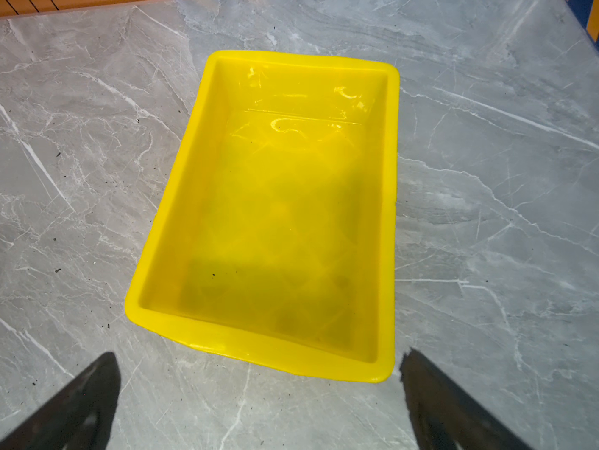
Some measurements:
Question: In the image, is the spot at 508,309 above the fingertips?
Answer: Yes.

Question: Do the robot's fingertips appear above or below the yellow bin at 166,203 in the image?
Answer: The robot's fingertips appear below the yellow bin at 166,203 in the image.

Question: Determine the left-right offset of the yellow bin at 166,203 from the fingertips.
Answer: About 7.8 centimetres to the left, I think.

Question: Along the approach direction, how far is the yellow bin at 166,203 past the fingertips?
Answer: Still 14.0 centimetres.

